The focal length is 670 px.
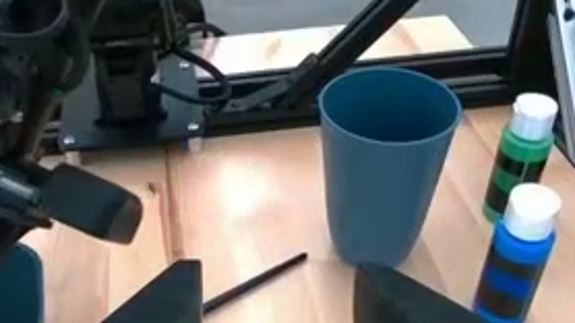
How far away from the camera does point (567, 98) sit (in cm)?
57.9

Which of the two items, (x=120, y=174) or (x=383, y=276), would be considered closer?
(x=383, y=276)

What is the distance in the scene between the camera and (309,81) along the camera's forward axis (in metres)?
0.59

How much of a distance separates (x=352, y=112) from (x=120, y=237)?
19.1 centimetres

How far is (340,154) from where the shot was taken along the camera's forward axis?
0.41 metres

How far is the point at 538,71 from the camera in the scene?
62.1 centimetres

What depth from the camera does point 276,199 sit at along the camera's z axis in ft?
1.76

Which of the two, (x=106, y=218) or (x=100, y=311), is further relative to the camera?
(x=100, y=311)

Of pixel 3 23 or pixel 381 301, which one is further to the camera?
pixel 3 23

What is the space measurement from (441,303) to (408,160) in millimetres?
315

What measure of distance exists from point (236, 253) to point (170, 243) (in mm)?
51

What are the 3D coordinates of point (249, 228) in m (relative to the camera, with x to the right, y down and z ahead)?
(-0.030, 0.051, 0.509)

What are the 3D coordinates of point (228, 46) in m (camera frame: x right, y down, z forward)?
(-0.066, -0.124, 0.725)

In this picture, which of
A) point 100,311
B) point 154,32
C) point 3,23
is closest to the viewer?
point 3,23

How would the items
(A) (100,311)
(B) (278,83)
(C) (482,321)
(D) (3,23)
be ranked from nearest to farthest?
1. (C) (482,321)
2. (D) (3,23)
3. (A) (100,311)
4. (B) (278,83)

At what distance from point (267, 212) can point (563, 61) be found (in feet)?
0.91

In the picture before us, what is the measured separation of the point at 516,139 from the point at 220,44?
360 millimetres

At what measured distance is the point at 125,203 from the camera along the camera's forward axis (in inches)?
12.64

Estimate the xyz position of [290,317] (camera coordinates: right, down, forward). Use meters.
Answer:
(0.001, 0.103, 0.444)

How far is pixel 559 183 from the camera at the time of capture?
21.91 inches

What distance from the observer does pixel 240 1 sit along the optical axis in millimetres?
2808

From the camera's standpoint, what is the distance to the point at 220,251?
0.49 metres

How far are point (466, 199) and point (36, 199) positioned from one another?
34.8cm
